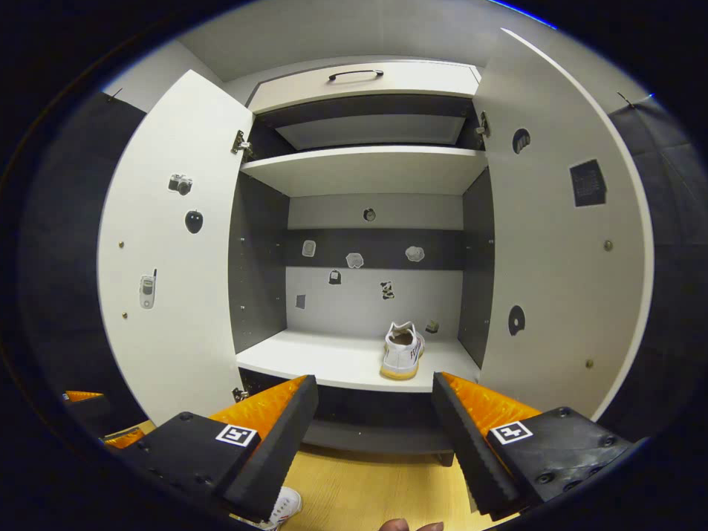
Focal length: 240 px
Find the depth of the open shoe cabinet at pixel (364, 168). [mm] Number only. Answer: 452
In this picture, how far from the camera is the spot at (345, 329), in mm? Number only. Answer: 655
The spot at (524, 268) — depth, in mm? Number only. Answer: 228
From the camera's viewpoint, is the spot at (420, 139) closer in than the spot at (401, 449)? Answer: nope
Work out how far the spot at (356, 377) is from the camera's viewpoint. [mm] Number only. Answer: 387
